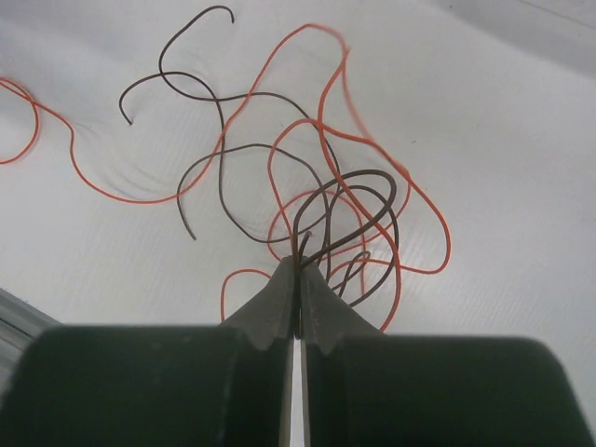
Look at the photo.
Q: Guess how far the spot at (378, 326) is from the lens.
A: 288 millimeters
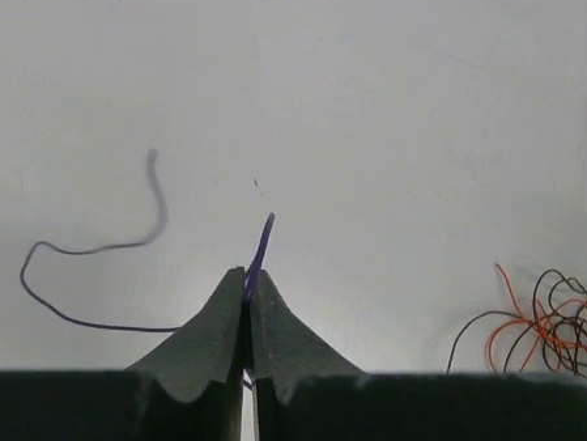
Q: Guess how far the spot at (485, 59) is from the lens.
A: 506 millimeters
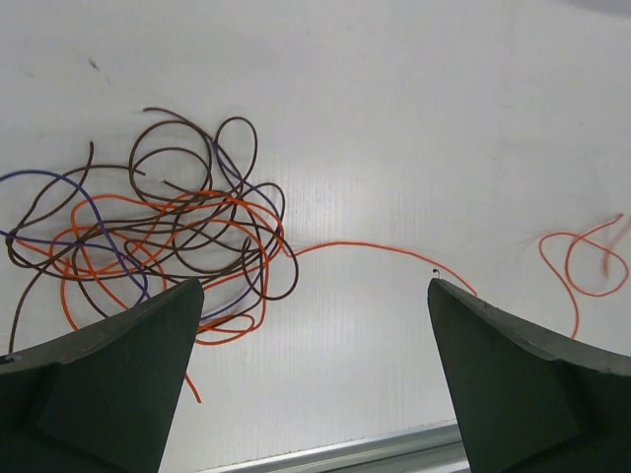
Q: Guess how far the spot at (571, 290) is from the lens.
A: 347 millimeters
